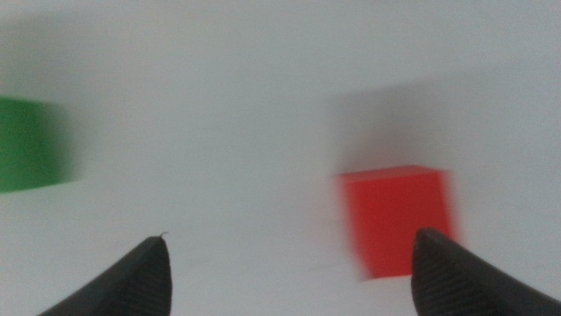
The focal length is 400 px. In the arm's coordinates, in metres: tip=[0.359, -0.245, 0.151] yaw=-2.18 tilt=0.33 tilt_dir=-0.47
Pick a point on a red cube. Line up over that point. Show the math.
Red cube: pixel (396, 197)
Where the gripper would land: (300, 194)
Error right in the image ~ 0.046 m
Error up in the image ~ 0.005 m
Image right, in the arm's axes = (cos(yaw), sin(yaw)) = (cos(-2.18), sin(-2.18)) = (-0.572, -0.820)
Image up, in the arm's axes = (-sin(yaw), cos(yaw)) = (0.820, -0.572)
Move = error right * image right + error up * image up = 0.046 * (-0.572, -0.820) + 0.005 * (0.820, -0.572) = (-0.022, -0.041) m
New position = tip + move = (0.359, -0.245) + (-0.022, -0.041) = (0.337, -0.286) m
Length of the move = sqrt((-0.022)**2 + (-0.041)**2) = 0.047 m
Lined up before the move (within 0.02 m)? 0.047 >= 0.02, so no
